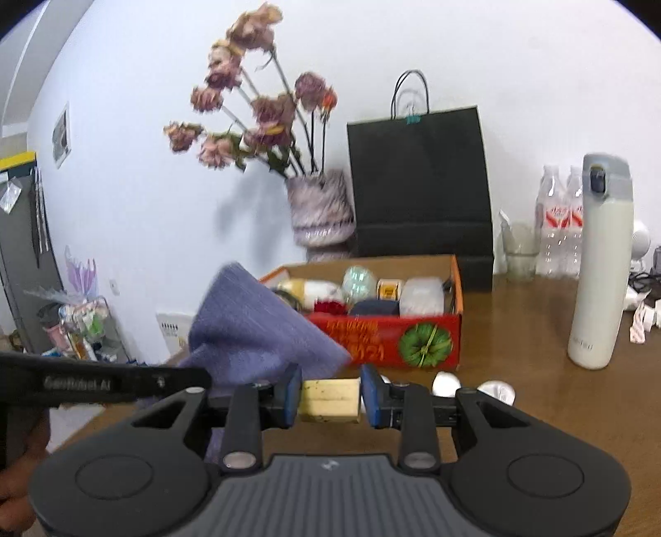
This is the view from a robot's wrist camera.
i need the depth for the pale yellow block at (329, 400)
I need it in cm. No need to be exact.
12
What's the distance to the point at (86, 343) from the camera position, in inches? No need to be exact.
49
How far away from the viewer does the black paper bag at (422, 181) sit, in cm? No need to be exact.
49
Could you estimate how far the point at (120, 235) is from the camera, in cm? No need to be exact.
110
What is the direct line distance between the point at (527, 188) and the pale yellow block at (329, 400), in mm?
594
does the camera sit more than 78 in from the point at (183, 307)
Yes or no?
no
